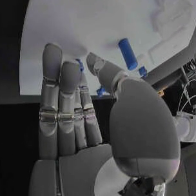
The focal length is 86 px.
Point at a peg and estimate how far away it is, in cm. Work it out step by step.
Location: (128, 53)
Opposite edges: (122, 39), (134, 69)
Span in pixels = sqrt((134 - 122)^2 + (69 - 39)^2) = 32 px
Actual span: about 4.2 cm
Distance from the camera = focal length * actual span / span in pixels = 86 * 4.2 / 32 = 11.3 cm
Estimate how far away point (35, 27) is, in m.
0.061
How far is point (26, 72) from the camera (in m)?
0.105
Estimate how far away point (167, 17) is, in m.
0.102
